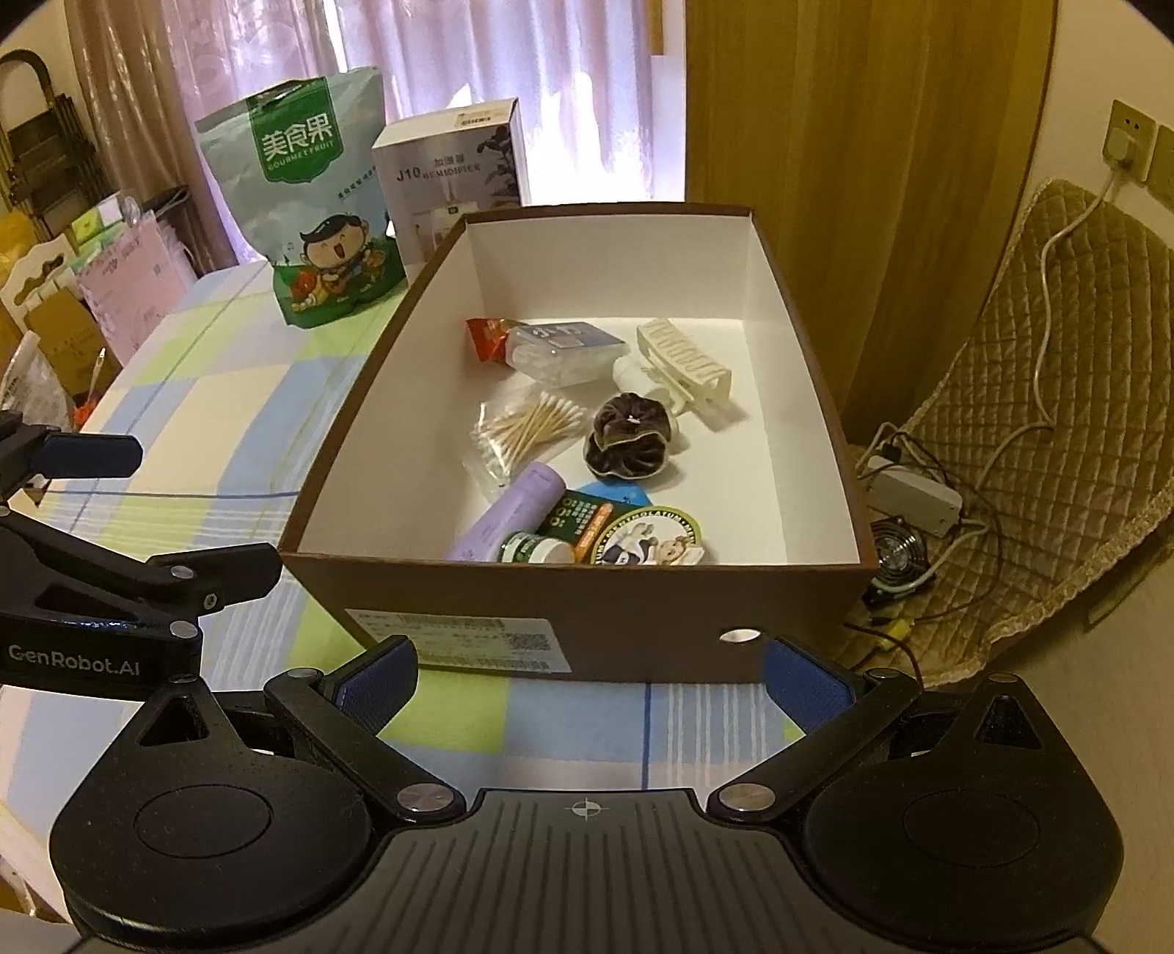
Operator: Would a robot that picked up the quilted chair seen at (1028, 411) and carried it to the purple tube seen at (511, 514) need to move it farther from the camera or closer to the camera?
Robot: closer
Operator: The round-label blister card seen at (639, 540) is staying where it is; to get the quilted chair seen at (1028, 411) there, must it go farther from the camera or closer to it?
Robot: closer
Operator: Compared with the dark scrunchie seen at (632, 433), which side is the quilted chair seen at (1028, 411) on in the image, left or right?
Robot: right
